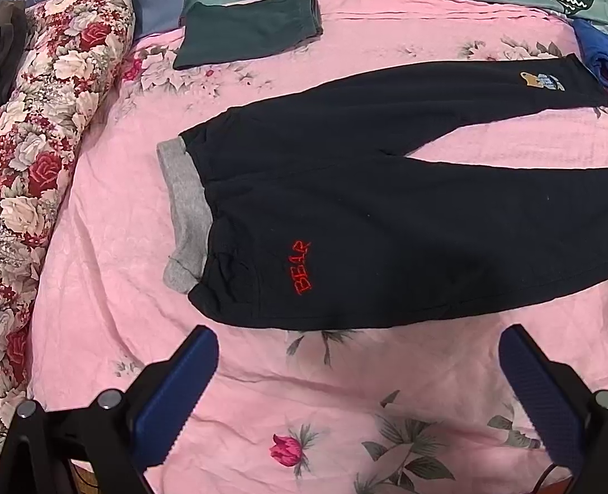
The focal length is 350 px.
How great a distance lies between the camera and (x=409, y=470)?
212mm

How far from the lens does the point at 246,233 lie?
0.329 m

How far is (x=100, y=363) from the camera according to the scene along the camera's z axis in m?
0.302

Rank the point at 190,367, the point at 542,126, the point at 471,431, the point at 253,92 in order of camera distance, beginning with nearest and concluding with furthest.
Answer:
the point at 190,367
the point at 471,431
the point at 542,126
the point at 253,92

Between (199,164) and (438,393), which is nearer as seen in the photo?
(438,393)

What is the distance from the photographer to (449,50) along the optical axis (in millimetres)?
444

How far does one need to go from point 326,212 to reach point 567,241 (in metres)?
0.252

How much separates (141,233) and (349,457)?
0.319 meters

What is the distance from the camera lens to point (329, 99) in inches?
15.93

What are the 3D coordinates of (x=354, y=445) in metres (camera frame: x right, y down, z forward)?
(0.034, 0.153, 0.231)

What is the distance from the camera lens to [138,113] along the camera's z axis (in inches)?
18.92

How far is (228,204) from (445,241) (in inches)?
8.54

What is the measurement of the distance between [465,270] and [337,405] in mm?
161

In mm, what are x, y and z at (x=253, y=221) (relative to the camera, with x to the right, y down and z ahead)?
(-50, -24, 334)

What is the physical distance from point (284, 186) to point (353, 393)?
0.692 ft

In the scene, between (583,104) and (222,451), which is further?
(583,104)

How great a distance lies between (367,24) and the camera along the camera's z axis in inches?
19.45

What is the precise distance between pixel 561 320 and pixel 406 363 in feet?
0.498

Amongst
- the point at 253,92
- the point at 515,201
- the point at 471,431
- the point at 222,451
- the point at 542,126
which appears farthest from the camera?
the point at 253,92

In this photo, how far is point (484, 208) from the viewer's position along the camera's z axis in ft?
1.010

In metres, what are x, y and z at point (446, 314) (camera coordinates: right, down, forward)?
(0.119, 0.058, 0.269)

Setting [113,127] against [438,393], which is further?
[113,127]

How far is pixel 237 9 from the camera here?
51.7cm
